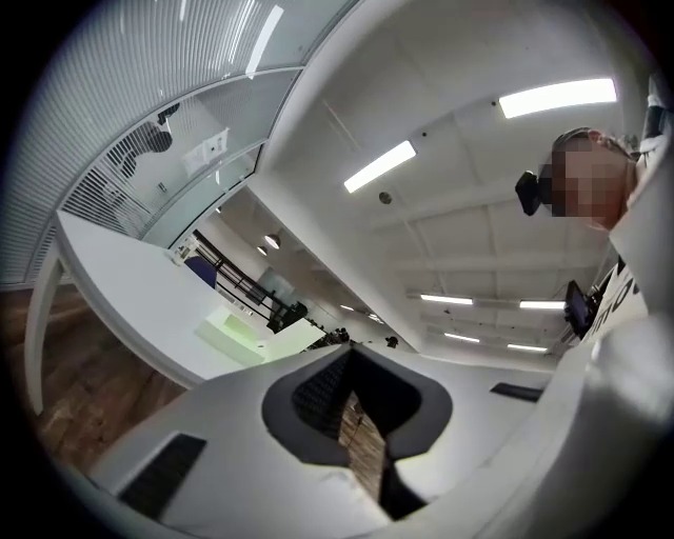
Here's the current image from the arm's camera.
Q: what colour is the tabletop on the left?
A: the tabletop is white.
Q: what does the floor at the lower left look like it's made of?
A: brown wood planks
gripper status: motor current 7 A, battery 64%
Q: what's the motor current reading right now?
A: 7 A
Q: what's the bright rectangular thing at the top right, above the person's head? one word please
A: light
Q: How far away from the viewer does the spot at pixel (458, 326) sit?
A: 4.89 meters.
